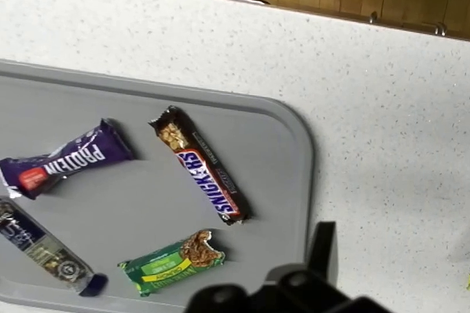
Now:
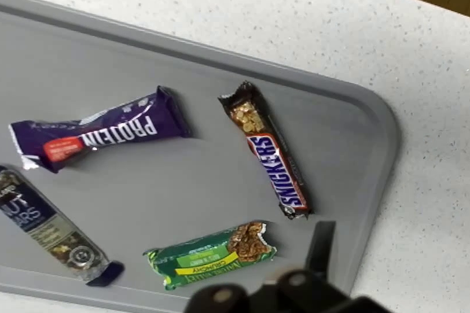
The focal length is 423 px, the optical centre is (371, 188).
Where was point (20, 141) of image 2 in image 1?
[5, 175]
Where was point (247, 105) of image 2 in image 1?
[171, 126]
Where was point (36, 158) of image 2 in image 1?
[16, 188]
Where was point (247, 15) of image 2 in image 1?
[163, 49]
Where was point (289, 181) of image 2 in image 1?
[218, 190]
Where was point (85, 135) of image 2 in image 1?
[47, 165]
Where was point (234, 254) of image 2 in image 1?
[187, 261]
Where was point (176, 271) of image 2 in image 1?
[143, 278]
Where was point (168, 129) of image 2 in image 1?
[115, 154]
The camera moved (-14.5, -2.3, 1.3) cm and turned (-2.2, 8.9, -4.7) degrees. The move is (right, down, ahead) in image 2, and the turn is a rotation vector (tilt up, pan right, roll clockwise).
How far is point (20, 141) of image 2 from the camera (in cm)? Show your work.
Same point in image 1: (5, 175)
Lens distortion: small
With the camera's turn undone = (5, 175) rotated by (2.2, -8.9, 4.7) degrees = (-127, 117)
Disparity in x = -127 - 20 = -147 px
Pixels from centre = -127 - 371 = -498 px
Depth = (focal length * move right - pixels from centre * move ahead) / disparity = (423 * (-14.5) - (-498) * 1.3) / (-147) = (-6133.5 - (-647.4)) / (-147) = -5486.1 / (-147) = 37.3 cm
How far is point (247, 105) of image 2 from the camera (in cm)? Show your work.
Same point in image 1: (171, 126)
Lens distortion: small
With the camera's turn undone = (171, 126) rotated by (2.2, -8.9, 4.7) degrees = (89, 82)
Disparity in x = 89 - 247 = -158 px
Pixels from centre = 89 - 371 = -282 px
Depth = (focal length * move right - pixels from centre * move ahead) / disparity = (423 * (-14.5) - (-282) * 1.3) / (-158) = (-6133.5 - (-366.6)) / (-158) = -5766.9 / (-158) = 36.5 cm
